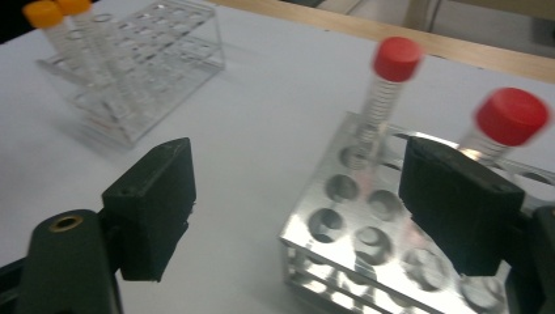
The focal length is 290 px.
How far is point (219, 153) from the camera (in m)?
0.268
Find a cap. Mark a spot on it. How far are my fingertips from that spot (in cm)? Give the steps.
Where the fingertips would meet: pixel (299, 178), depth ~ 11.2 cm
Cap: pixel (513, 113), depth ~ 9.9 cm
Forward = object depth - fingertip depth = 9.9 - 11.2 = -1.3 cm
Right of the fingertips ~ 7.4 cm
Down from the fingertips ~ -2.4 cm
Total distance = sqrt(forward**2 + right**2 + down**2) = sqrt((-1.3)**2 + 7.4**2 + (-2.4)**2) = 7.9 cm
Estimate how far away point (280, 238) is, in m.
0.138
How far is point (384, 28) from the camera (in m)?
0.449
